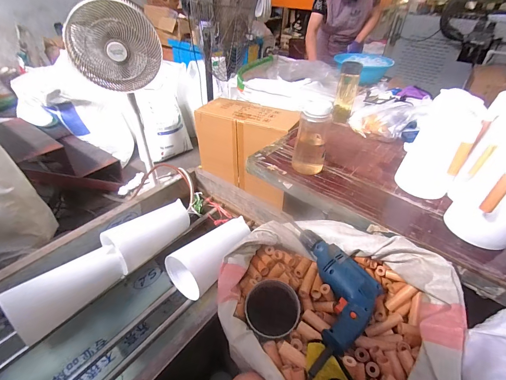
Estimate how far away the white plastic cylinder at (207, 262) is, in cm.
74.1
